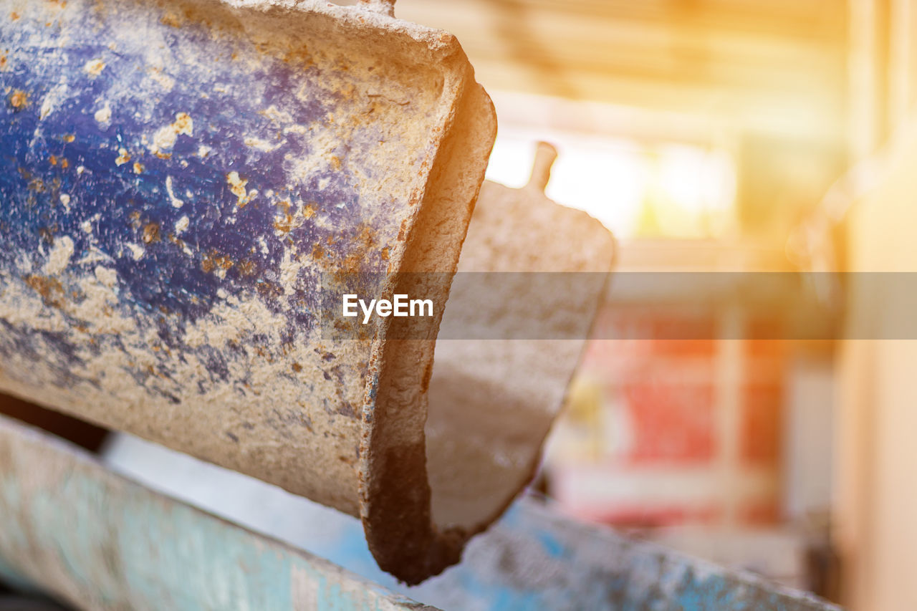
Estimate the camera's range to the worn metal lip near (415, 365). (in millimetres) Somewhere near 639 mm.
